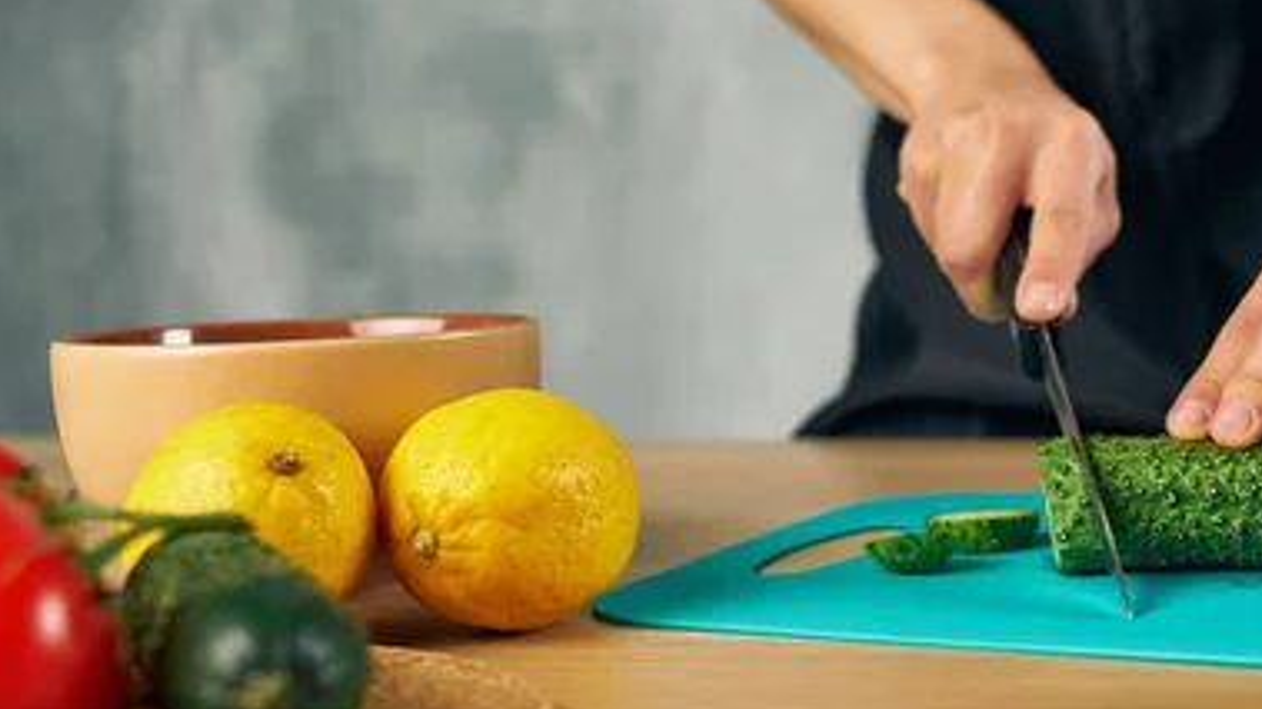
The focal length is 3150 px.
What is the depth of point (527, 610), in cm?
82.8
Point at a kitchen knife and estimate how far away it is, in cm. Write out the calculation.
Pixel: (1057, 391)
Edge pixels: (1013, 221), (1133, 617)
Span in the image = sqrt((1133 - 1013)^2 + (617 - 221)^2) = 414 px
True span ≈ 12.9 cm
Distance = focal length * true span / span in the image = 3150 * 12.9 / 414 = 98.2 cm
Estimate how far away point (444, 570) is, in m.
0.820
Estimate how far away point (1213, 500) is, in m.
0.881
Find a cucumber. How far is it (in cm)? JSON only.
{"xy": [1230, 504], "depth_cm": 88.1}
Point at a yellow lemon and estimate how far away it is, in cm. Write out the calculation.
Pixel: (507, 510)
Edge pixels: (381, 517), (640, 504)
Span in the image = sqrt((640 - 381)^2 + (517 - 504)^2) = 259 px
True span ≈ 6.8 cm
Distance = focal length * true span / span in the image = 3150 * 6.8 / 259 = 82.7 cm
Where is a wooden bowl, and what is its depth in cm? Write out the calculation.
Pixel: (274, 371)
Edge pixels: (54, 407), (537, 347)
Span in the image = sqrt((537 - 54)^2 + (407 - 347)^2) = 487 px
True span ≈ 13.6 cm
Distance = focal length * true span / span in the image = 3150 * 13.6 / 487 = 88.0 cm
